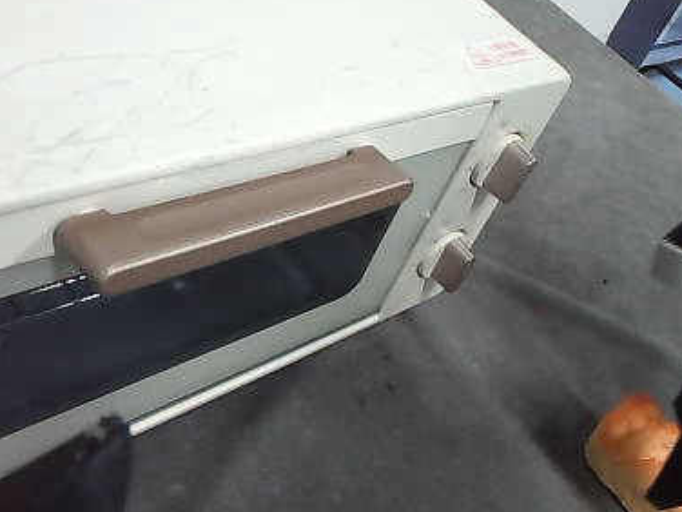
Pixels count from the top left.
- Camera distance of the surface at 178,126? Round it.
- Roughly 29 centimetres from the viewpoint.
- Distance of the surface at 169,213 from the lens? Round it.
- Around 28 centimetres.
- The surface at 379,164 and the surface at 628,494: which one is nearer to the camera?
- the surface at 379,164
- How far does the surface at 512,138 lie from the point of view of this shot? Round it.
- Maybe 43 centimetres.
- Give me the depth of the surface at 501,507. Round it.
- It's roughly 47 centimetres from the lens.
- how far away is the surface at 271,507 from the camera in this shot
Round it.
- About 43 centimetres from the camera.
